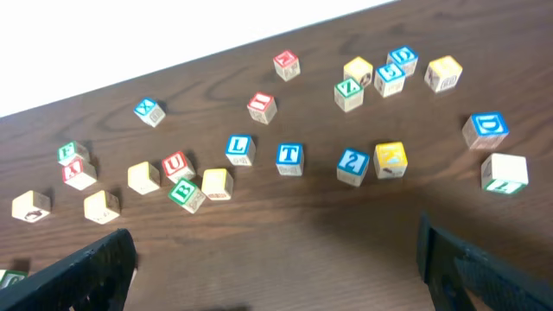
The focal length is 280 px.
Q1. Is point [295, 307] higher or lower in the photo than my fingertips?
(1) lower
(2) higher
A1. 1

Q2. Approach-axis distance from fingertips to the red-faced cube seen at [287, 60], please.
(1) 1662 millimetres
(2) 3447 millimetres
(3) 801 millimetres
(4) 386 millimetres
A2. 4

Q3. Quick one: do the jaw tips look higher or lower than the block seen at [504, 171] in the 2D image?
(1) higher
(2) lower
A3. 2

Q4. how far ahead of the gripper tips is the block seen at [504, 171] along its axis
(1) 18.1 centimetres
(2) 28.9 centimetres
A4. 1

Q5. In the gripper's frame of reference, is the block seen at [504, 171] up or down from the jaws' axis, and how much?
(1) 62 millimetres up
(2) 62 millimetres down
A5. 2

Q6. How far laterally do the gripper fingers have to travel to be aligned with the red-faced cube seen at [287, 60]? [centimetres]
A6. 1.8 centimetres to the right

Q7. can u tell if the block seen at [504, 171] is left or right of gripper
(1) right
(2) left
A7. 1

